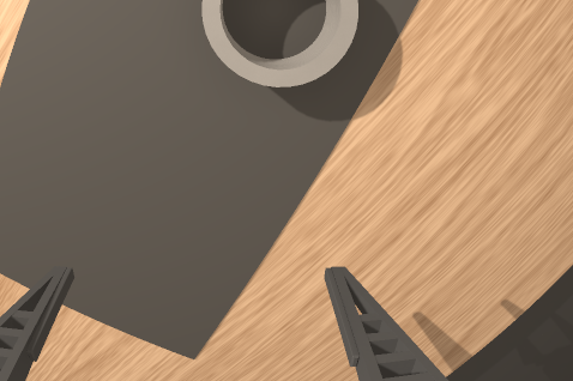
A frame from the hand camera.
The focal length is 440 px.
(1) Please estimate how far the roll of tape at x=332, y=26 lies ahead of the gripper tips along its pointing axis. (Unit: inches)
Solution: 7.3 inches.
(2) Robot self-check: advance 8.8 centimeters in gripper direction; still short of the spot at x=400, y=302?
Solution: Yes.
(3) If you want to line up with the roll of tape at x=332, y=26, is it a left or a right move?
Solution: Right.
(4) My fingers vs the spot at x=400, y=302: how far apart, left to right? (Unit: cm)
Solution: Right: 18.3 centimeters.
